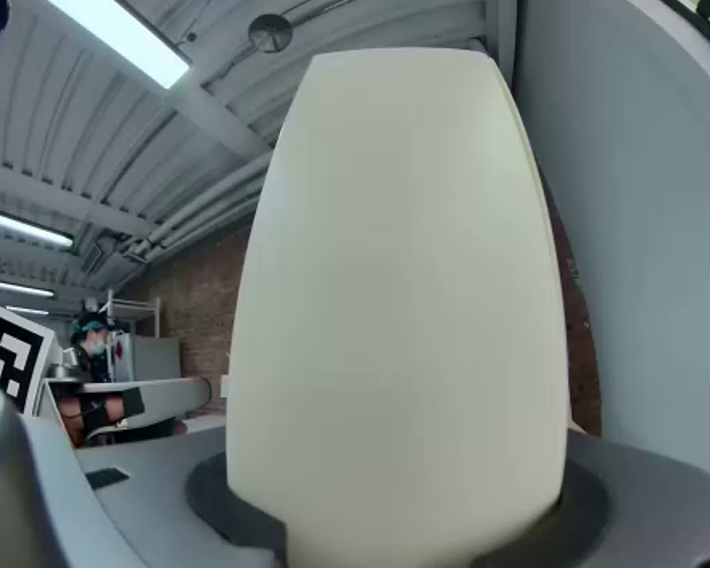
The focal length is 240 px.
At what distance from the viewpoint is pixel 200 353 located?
2184mm

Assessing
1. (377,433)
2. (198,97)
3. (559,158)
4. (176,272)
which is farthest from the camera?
(176,272)

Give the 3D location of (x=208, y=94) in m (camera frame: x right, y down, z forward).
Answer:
(-1.034, -1.259, 1.301)

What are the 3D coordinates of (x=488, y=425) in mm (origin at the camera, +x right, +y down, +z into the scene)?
(32, 35, 49)

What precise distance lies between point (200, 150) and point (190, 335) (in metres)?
1.75

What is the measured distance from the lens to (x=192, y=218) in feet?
7.07

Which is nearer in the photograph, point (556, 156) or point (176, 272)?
point (556, 156)

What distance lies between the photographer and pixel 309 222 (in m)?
0.07

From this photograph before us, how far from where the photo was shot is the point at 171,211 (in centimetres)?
242.7

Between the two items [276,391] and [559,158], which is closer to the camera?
[276,391]

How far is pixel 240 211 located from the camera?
2.22 m

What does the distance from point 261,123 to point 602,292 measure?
2.49m

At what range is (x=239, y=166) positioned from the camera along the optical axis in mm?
2021

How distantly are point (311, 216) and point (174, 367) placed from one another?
2.92 meters

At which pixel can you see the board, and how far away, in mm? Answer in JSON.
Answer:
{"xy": [395, 272], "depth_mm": 64}

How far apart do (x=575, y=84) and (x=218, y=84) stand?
80.48 inches

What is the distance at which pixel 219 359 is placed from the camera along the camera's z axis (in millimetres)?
2046

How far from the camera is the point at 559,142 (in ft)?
3.01
